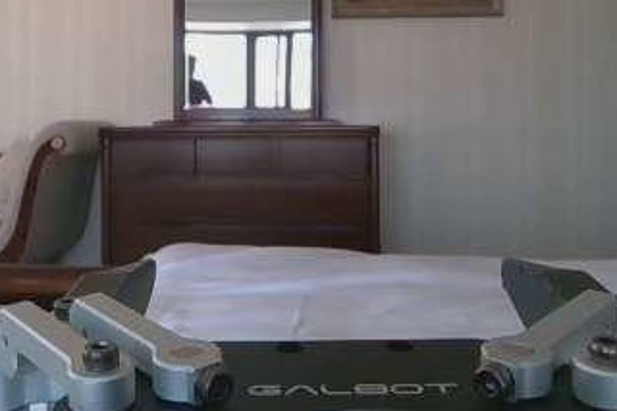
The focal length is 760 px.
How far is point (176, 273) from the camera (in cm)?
141.1
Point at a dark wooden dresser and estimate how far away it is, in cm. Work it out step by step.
Position in the image: (180, 182)
Opposite edges: (103, 192), (376, 192)
Span in the image = 376 - 103 = 273 px
Actual span ≈ 111.8 cm
Distance from the camera = focal length · actual span / span in the image = 760 · 111.8 / 273 = 311.2 cm
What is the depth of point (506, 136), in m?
3.535
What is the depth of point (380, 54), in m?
3.564
